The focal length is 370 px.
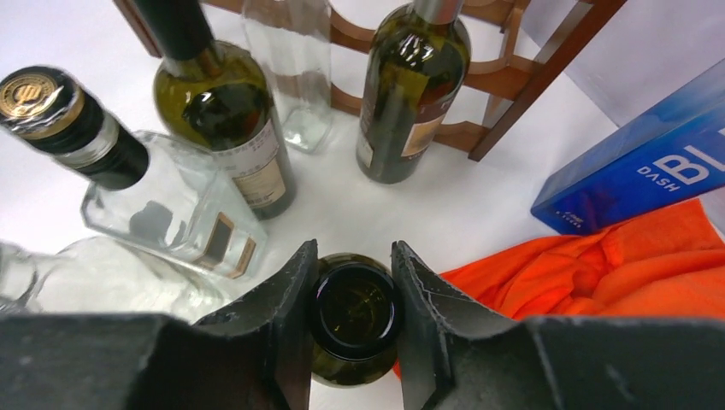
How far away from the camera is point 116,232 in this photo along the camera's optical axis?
20.5 centimetres

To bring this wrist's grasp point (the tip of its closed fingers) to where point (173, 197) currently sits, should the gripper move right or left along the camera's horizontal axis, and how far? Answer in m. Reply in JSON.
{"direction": "left", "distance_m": 0.102}

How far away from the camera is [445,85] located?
258 mm

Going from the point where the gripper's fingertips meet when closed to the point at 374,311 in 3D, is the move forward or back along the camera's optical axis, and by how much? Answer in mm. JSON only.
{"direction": "back", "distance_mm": 39}

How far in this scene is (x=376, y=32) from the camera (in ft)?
0.88

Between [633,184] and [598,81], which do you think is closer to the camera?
[633,184]

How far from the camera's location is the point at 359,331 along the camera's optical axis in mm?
107

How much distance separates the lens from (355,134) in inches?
17.57

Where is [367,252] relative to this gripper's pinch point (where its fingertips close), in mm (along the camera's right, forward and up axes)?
(9, 254, -33)

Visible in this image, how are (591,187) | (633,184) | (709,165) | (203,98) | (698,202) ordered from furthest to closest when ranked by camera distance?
1. (698,202)
2. (591,187)
3. (633,184)
4. (709,165)
5. (203,98)

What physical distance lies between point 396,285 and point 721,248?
52.4 centimetres

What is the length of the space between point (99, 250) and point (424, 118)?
229 mm

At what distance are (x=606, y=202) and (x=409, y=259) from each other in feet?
1.02

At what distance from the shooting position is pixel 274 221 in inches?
16.01

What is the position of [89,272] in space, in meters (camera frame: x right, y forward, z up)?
(-0.132, 0.178, -0.032)

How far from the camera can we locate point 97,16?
470 millimetres

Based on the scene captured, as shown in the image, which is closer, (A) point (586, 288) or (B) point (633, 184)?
(B) point (633, 184)

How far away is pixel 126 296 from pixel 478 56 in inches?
18.92

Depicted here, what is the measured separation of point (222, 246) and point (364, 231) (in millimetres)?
178

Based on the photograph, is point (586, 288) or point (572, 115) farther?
point (572, 115)

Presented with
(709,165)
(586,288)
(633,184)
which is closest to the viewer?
(709,165)

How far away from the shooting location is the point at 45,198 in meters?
0.40

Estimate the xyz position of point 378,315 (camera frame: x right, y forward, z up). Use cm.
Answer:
(0.5, 11.0, -3.3)

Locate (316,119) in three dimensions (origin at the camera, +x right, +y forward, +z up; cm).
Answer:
(-4.6, 38.8, 9.2)

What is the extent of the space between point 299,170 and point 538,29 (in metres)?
0.39

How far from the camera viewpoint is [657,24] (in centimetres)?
39.8

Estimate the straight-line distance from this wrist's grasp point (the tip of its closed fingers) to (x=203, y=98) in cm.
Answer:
13.6
